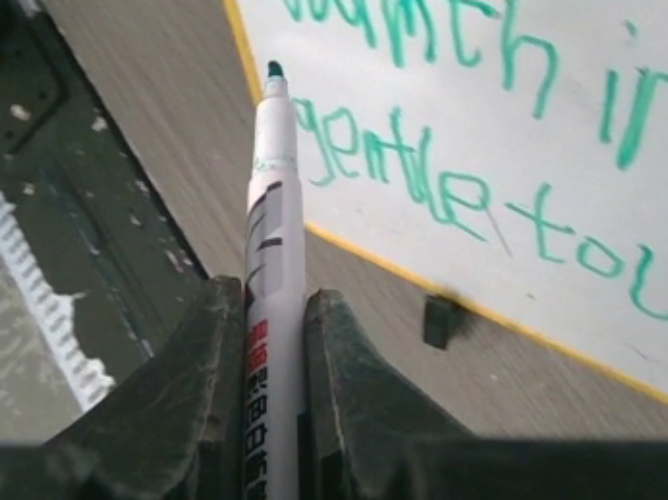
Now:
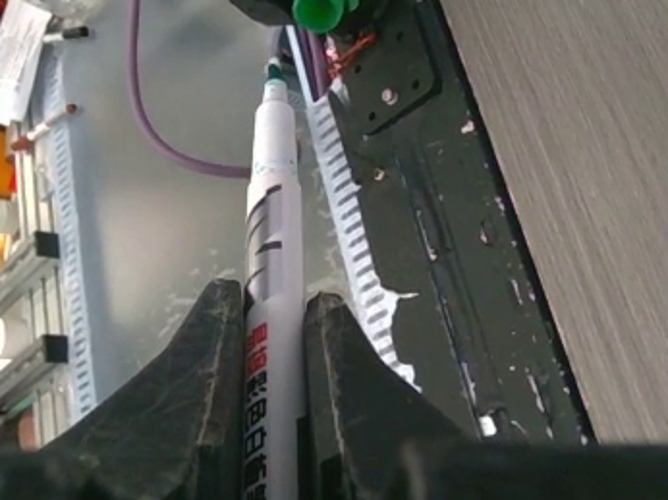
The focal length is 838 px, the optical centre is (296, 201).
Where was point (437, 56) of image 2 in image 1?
[56, 65]
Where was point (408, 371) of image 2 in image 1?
[98, 365]
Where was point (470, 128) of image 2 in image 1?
[101, 124]
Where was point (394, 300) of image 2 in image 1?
[69, 303]
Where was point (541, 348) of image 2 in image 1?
hidden
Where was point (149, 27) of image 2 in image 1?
out of view
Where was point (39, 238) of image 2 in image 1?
out of view
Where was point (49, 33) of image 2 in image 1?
out of view
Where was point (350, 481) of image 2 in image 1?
on the gripper
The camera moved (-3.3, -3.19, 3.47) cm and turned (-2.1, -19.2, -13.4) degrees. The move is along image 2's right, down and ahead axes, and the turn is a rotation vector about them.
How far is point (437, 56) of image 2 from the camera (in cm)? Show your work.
Match in image 1: (56, 65)
Lens distortion: small
Corrected for the turn = (56, 65) rotated by (2.1, 19.2, 13.4) degrees = (380, 20)
Disparity in x = 380 - 437 = -57 px
Pixels from centre = 380 - 296 = 84 px
Depth = (focal length * move right - pixels from centre * move ahead) / disparity = (838 * (-3.3) - 84 * 3.47) / (-57) = (-2765.4 - 291.48) / (-57) = -3056.88 / (-57) = 53.6 cm
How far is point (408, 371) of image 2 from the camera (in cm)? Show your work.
Match in image 1: (98, 365)
Lens distortion: small
Corrected for the turn = (98, 365) rotated by (2.1, 19.2, 13.4) degrees = (353, 313)
Disparity in y = 313 - 371 = -58 px
Pixels from centre = 313 - 201 = 112 px
Depth = (focal length * move down - pixels from centre * move ahead) / disparity = (838 * (-3.19) - 112 * 3.47) / (-58) = (-2673.22 - 388.64) / (-58) = -3061.86 / (-58) = 52.8 cm
